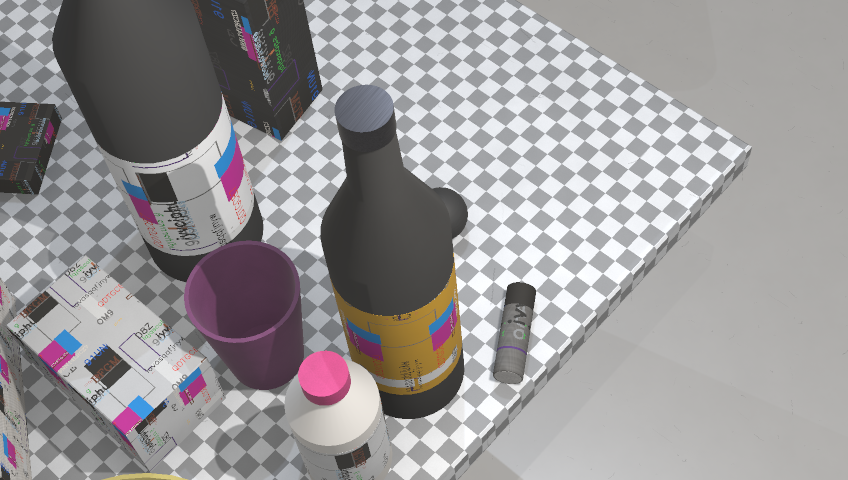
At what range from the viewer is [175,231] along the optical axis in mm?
899

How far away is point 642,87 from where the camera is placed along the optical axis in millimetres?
1027

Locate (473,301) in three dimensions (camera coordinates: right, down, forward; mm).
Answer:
(36, 44, 937)

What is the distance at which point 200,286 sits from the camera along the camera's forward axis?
0.86m

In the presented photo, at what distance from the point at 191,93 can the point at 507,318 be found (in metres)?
0.27

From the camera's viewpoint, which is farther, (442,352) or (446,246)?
(442,352)

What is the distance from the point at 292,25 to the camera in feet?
3.14

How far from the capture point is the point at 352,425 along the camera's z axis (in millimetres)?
787

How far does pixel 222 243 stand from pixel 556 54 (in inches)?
12.51

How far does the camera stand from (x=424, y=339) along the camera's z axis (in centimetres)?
80.0

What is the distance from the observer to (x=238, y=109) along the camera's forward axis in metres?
1.02

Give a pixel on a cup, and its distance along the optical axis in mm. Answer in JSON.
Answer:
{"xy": [248, 307], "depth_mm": 915}

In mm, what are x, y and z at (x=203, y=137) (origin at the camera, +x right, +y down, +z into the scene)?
(-141, -66, 833)

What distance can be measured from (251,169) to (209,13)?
13.8cm

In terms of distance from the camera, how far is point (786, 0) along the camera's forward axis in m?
2.17

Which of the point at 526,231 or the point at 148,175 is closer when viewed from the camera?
the point at 148,175

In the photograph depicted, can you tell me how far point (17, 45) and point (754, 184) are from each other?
123.2cm

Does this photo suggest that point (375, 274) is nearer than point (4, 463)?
Yes
